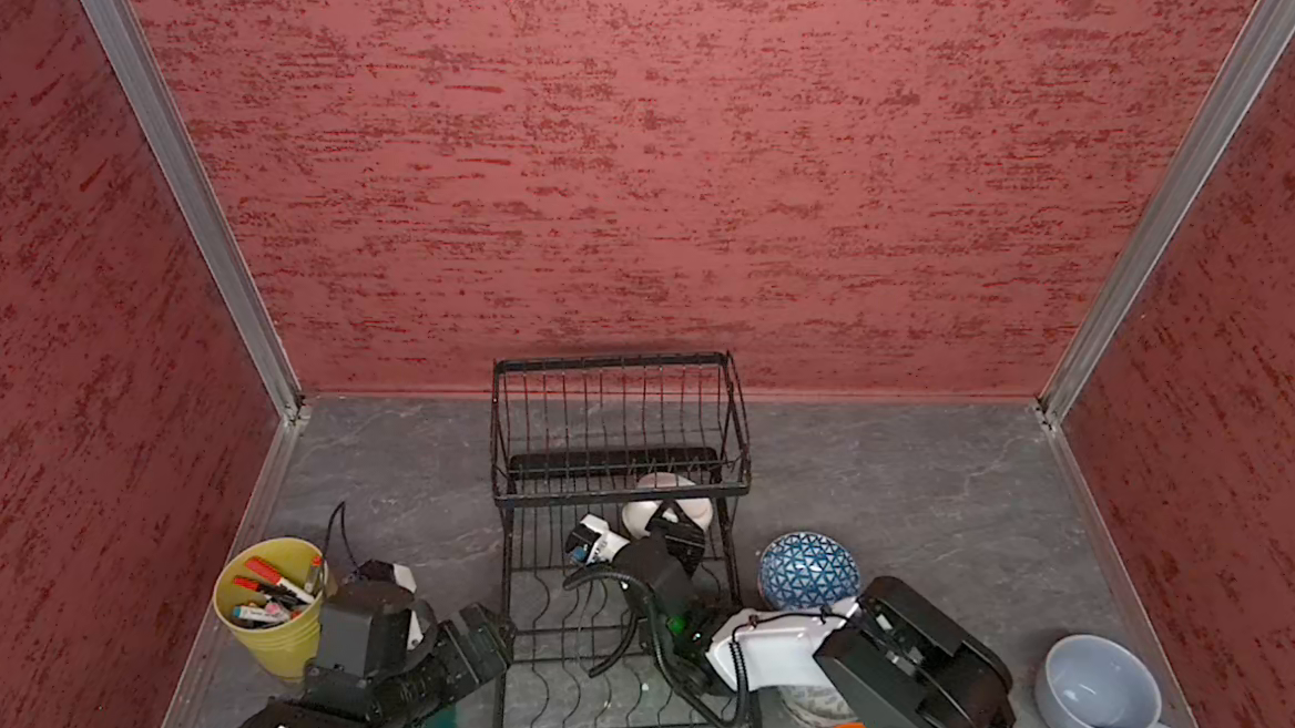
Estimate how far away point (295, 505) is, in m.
1.115
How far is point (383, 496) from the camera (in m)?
1.120
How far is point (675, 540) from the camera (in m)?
0.882
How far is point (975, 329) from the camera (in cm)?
117.3
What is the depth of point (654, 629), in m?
0.779
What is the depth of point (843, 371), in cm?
123.5
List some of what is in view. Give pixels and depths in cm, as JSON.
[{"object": "red handled tool in cup", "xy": [279, 592], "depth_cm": 90.3}]
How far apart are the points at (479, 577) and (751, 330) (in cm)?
52.2
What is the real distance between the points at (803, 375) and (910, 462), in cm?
20.8
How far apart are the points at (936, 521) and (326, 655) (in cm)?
82.4
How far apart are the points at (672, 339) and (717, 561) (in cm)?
35.0
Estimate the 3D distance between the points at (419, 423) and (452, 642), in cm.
58.5
